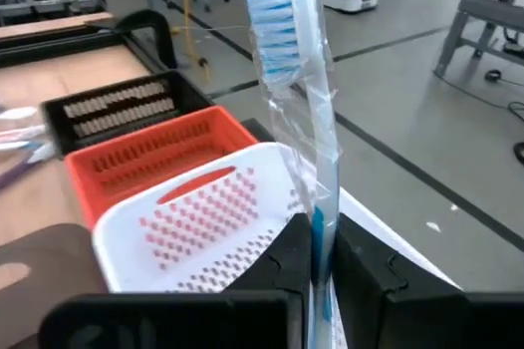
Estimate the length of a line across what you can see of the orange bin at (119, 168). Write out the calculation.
Physical size: about 15.1 cm
Edges: (76, 192), (228, 114)
Size in pixels = sqrt((228 - 76)^2 + (192 - 114)^2) = 171 px
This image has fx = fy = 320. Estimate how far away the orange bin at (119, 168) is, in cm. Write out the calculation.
Distance from the camera = focal length * physical size / size in pixels = 320 * 15.1 / 171 = 28.3 cm
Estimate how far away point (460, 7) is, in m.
2.142
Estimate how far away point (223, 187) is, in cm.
24.7
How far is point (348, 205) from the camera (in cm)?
21.5
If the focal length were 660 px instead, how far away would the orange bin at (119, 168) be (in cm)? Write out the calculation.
Distance from the camera = focal length * physical size / size in pixels = 660 * 15.1 / 171 = 58.3 cm
